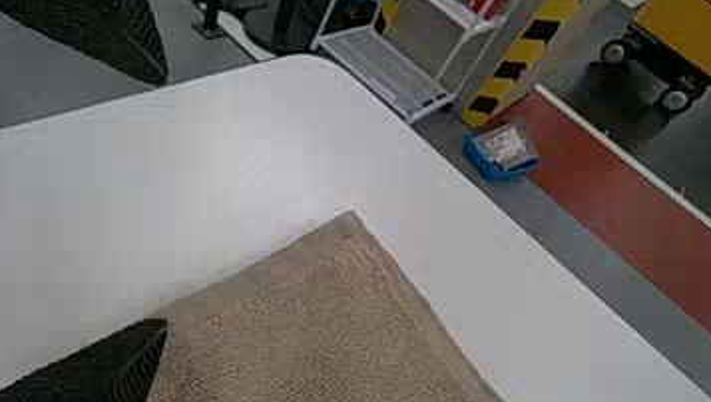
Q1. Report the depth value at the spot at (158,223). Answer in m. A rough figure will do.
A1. 0.22 m

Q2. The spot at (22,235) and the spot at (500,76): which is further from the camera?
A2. the spot at (500,76)

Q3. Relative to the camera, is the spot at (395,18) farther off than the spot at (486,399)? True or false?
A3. true

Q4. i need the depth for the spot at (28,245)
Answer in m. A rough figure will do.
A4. 0.19 m

